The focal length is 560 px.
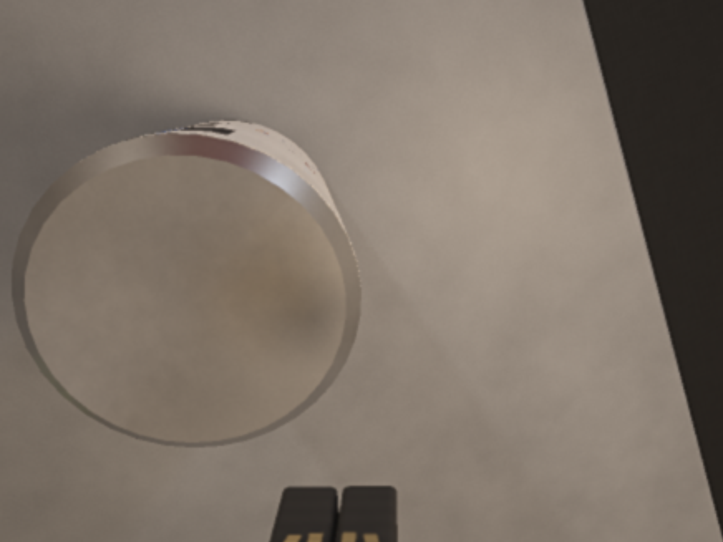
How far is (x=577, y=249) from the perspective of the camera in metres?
0.252

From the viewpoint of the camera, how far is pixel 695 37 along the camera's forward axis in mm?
1153

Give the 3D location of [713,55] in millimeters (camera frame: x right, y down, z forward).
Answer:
(752, -460, 1168)

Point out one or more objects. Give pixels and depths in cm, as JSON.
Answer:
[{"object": "can", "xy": [189, 285], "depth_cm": 12.4}]

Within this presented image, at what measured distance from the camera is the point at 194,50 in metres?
0.213

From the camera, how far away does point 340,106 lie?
0.733ft

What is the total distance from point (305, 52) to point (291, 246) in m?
0.120

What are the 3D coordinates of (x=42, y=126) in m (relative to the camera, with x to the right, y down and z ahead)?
(-0.114, -0.051, 0.214)

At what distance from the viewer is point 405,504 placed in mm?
279

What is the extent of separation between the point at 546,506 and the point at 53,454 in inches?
9.39

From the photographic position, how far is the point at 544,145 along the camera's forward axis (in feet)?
0.776

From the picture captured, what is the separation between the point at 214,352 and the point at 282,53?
13.2 centimetres

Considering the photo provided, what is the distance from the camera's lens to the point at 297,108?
222mm

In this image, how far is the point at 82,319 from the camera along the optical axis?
12.3 cm
